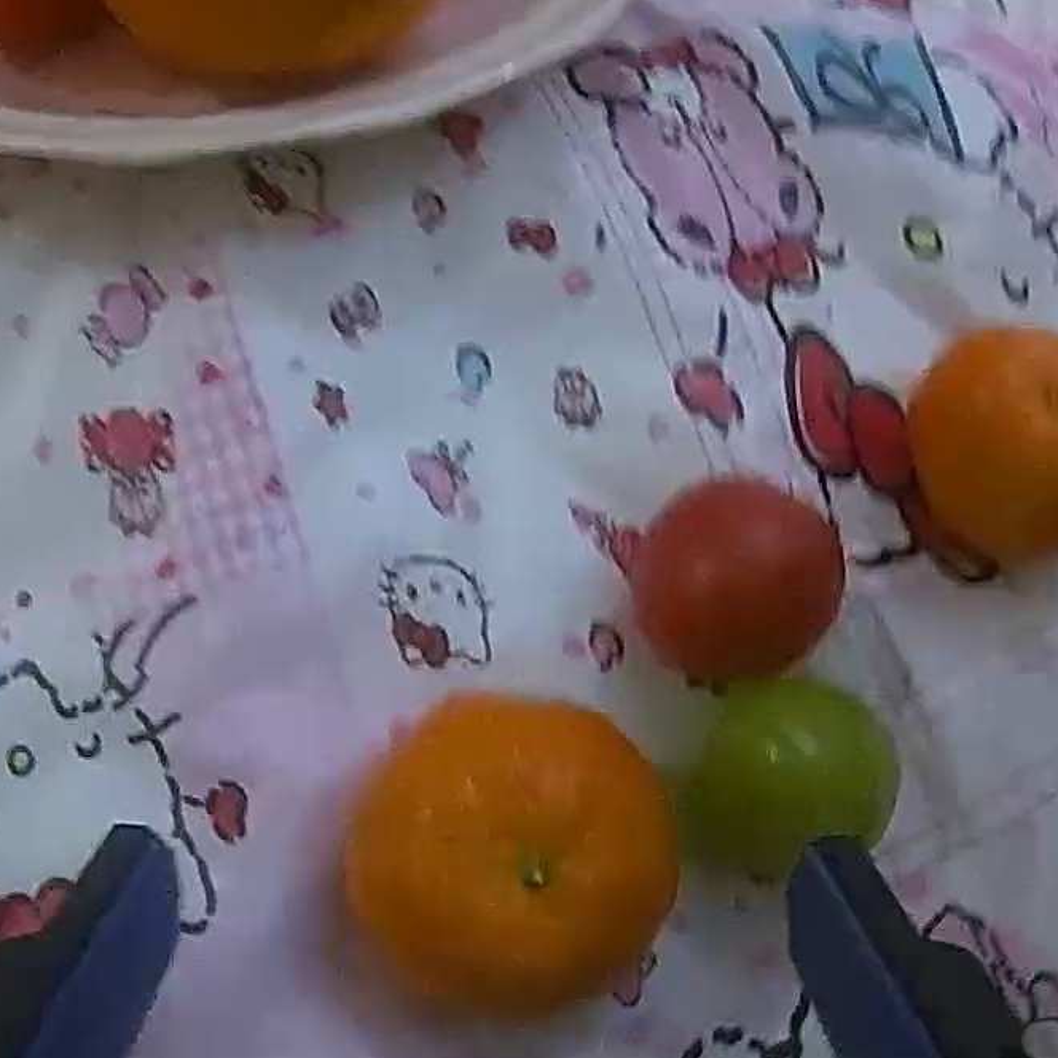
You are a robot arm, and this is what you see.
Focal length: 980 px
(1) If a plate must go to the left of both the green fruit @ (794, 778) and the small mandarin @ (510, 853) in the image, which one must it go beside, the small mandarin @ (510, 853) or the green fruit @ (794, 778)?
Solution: the small mandarin
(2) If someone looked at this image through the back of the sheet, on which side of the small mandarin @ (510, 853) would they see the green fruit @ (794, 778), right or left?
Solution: left
